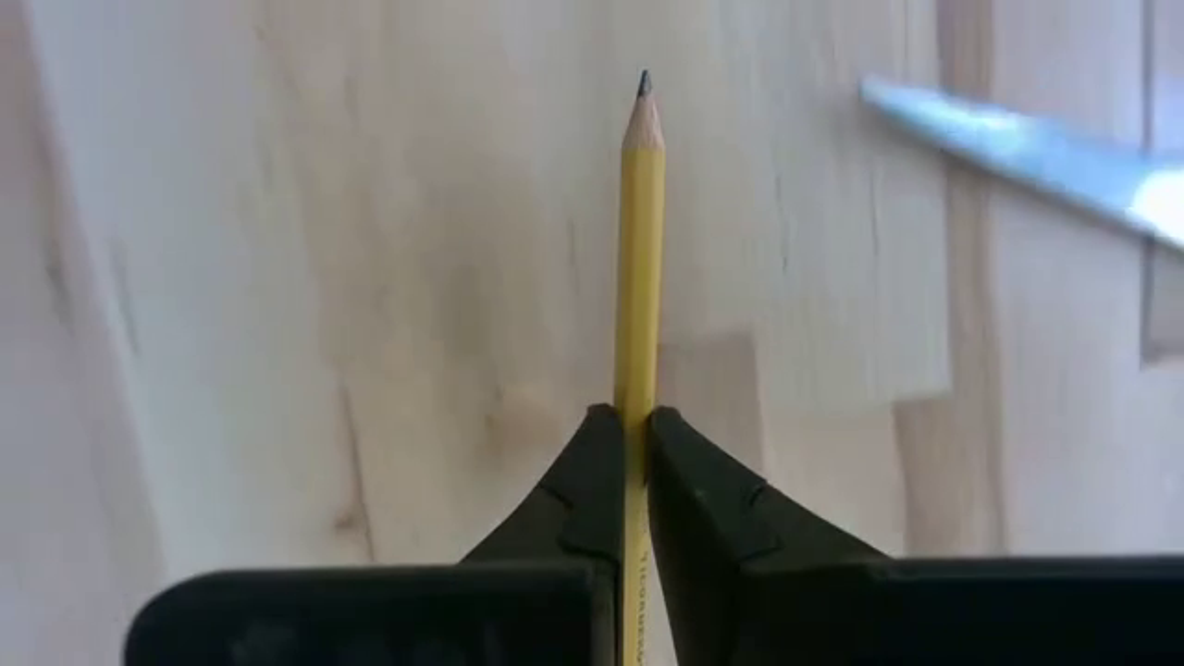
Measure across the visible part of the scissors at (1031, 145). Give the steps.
Physical span ≈ 1.4 cm
Edge pixels: (1016, 182), (1042, 119)
Span in the image = sqrt((1042 - 1016)^2 + (182 - 119)^2) = 68 px
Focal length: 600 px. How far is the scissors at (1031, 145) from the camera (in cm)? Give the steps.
Distance = focal length * physical span / span in the image = 600 * 1.4 / 68 = 12.4 cm
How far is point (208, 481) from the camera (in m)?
0.128
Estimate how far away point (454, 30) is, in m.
0.117
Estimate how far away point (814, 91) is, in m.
0.121
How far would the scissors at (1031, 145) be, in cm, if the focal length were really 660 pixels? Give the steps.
Distance = focal length * physical span / span in the image = 660 * 1.4 / 68 = 13.6 cm
